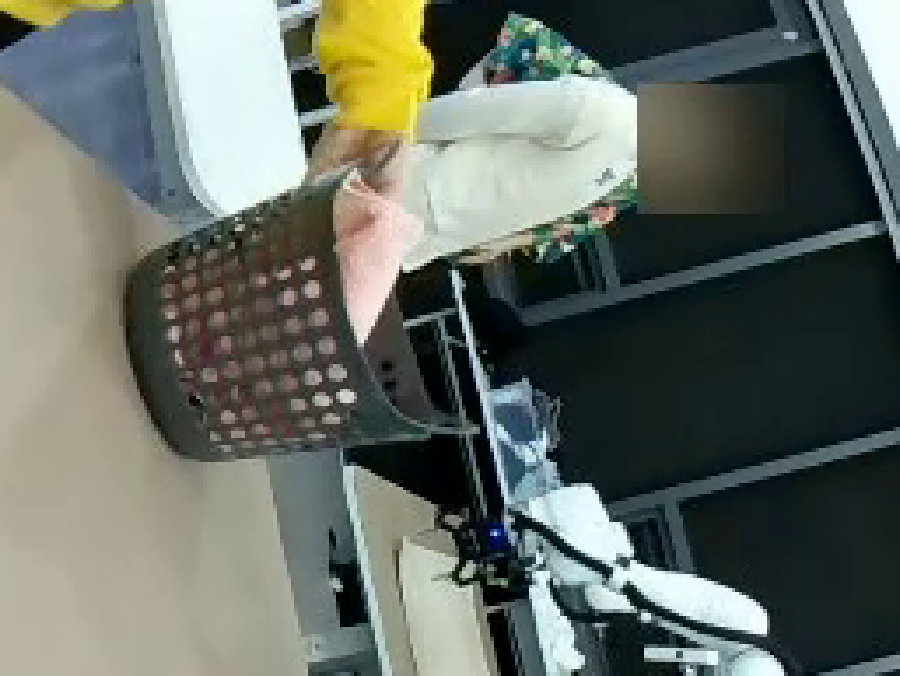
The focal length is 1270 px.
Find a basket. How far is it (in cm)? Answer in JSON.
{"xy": [250, 366], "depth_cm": 99.9}
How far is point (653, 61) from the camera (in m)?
4.726
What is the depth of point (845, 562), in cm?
424.9
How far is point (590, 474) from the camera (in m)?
4.601
